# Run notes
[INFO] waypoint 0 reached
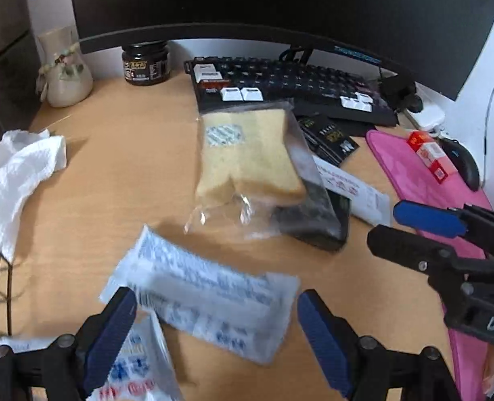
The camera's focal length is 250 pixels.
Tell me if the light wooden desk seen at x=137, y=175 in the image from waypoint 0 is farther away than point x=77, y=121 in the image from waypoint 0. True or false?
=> False.
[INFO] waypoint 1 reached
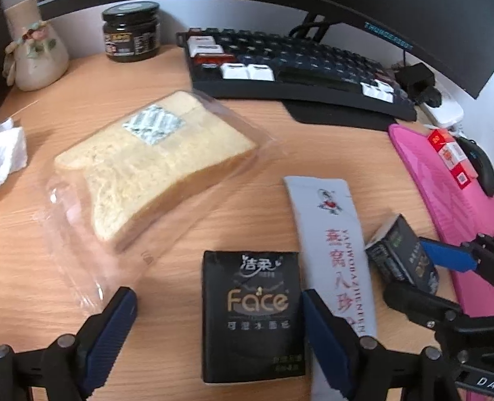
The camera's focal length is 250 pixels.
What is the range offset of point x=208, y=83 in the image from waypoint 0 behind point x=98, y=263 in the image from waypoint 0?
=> by 11.3 centimeters
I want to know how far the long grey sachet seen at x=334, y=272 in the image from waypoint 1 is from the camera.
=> 13.4 centimeters or so.
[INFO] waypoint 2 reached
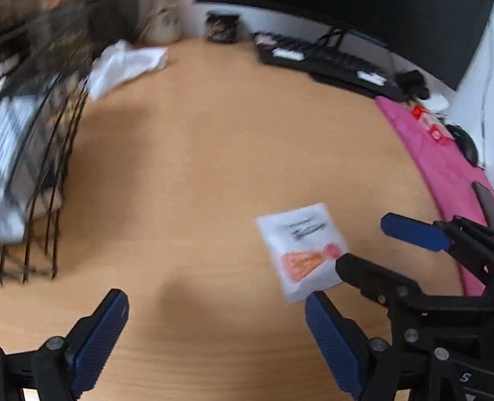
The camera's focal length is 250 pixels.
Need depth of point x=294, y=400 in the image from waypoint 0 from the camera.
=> That's 12.0 centimeters.
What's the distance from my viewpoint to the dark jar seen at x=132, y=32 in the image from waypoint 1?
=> Close to 19.6 centimeters.
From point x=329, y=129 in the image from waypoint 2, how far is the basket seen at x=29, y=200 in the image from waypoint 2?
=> I get 29.1 centimeters.
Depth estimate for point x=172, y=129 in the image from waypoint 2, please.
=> About 22.1 centimeters.
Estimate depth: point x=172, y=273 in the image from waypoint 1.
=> Somewhere near 12.1 centimeters.
